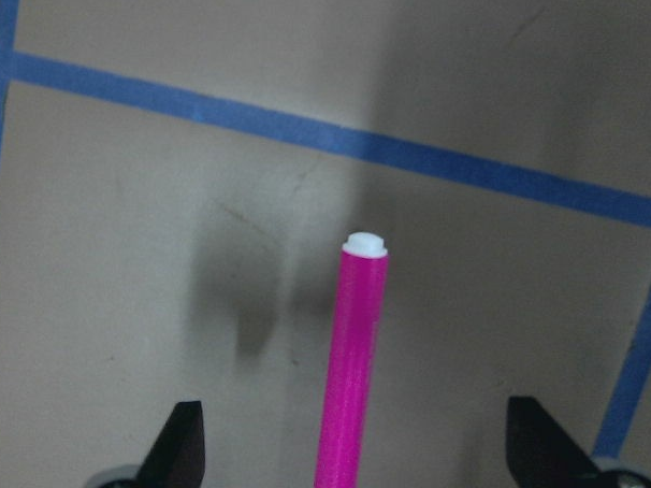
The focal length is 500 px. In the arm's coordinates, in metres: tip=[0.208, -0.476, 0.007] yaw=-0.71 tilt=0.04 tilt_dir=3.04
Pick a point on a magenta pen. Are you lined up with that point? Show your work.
Magenta pen: at (364, 252)
Going straight down, the gripper lands at: (350, 390)
Gap right in the image: about 0.005 m
Gap up in the image: about 0.049 m
Image right, in the arm's axes = (cos(yaw), sin(yaw)) = (cos(-0.71), sin(-0.71)) = (0.758, -0.652)
Image up, in the arm's axes = (-sin(yaw), cos(yaw)) = (0.652, 0.758)
Move = gap right * image right + gap up * image up = 0.005 * (0.758, -0.652) + 0.049 * (0.652, 0.758) = (0.036, 0.034) m
New position = tip + move = (0.208, -0.476) + (0.036, 0.034) = (0.244, -0.442) m
Length of the move = sqrt(0.036^2 + 0.034^2) = 0.050 m
Lined up (within 0.02 m)? 0.050 >= 0.02, so no
